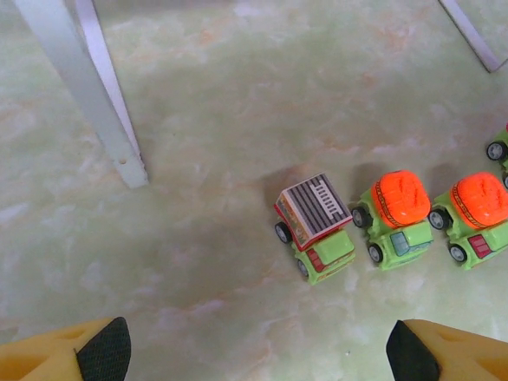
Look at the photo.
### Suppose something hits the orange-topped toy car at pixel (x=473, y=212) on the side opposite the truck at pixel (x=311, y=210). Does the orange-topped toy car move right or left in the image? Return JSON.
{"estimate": "left"}

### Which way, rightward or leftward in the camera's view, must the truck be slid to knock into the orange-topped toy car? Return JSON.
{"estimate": "rightward"}

